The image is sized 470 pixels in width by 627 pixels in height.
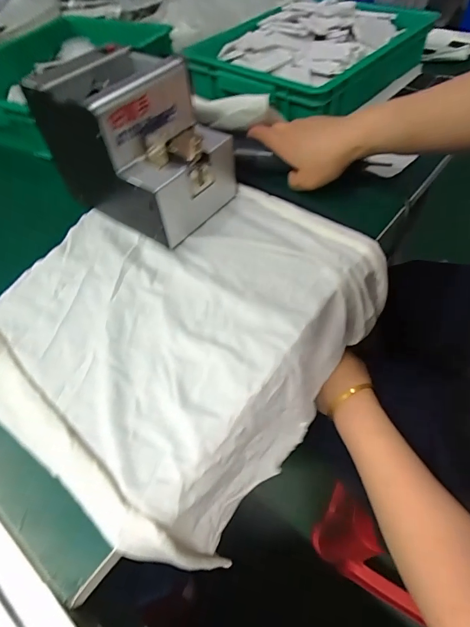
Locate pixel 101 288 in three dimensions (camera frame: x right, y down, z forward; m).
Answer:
(-0.141, -0.027, 0.393)

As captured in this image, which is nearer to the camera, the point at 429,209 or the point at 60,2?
the point at 429,209

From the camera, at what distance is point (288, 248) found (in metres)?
0.390

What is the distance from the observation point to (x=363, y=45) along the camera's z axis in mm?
537

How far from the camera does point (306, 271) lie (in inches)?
14.97

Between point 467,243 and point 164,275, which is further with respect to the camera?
point 467,243

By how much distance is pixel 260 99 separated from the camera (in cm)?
44.1

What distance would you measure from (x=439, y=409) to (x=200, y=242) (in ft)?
1.013

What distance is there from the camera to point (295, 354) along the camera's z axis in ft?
1.122

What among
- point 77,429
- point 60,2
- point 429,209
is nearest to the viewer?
point 77,429

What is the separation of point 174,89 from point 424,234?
1.573ft

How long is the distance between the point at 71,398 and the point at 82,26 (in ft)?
2.375

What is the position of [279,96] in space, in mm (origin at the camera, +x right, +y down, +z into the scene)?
(60, -292, 500)

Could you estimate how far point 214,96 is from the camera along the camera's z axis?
57.3cm

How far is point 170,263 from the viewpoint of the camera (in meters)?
0.405

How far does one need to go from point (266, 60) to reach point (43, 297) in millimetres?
464

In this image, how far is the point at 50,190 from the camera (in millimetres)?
565

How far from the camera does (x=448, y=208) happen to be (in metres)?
0.602

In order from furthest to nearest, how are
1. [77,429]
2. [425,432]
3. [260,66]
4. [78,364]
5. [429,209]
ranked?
1. [429,209]
2. [260,66]
3. [425,432]
4. [78,364]
5. [77,429]

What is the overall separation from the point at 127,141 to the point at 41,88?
0.092 meters

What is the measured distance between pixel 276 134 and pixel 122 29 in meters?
0.475

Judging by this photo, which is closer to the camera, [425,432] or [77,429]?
[77,429]

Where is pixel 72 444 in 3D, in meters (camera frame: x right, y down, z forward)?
(-0.124, 0.100, 0.285)
